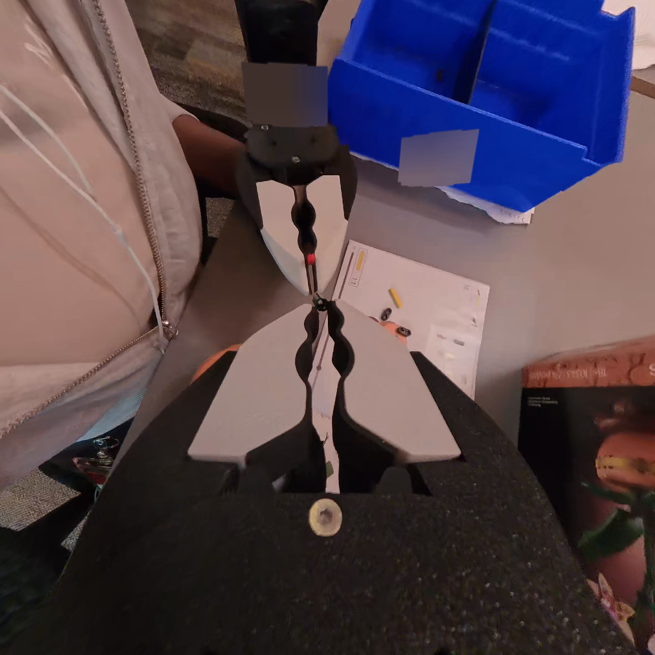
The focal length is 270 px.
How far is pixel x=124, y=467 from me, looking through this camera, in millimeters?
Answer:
60 mm
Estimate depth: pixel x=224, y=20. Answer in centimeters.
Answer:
128.8 cm
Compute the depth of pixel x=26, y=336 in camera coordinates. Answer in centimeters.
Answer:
15.6 cm
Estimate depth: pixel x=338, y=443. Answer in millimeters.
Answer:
77 mm
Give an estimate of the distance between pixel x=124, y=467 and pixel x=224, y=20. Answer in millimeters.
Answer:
1965 mm
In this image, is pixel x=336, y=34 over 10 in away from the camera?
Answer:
Yep
